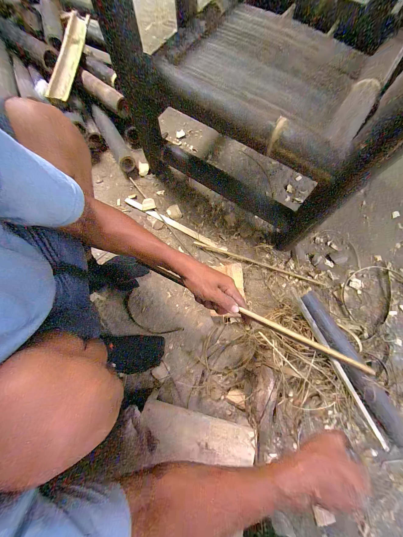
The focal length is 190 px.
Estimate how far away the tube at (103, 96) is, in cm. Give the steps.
Endpoints: (80, 75), (128, 112)
Actual size ≈ 22.3 cm
Size in pixels = √((128 − 80)² + (112 − 75)²) = 61 px
Distance = focal length × actual size ÷ size in pixels = 190 × 22.3 ÷ 61 = 69.5 cm
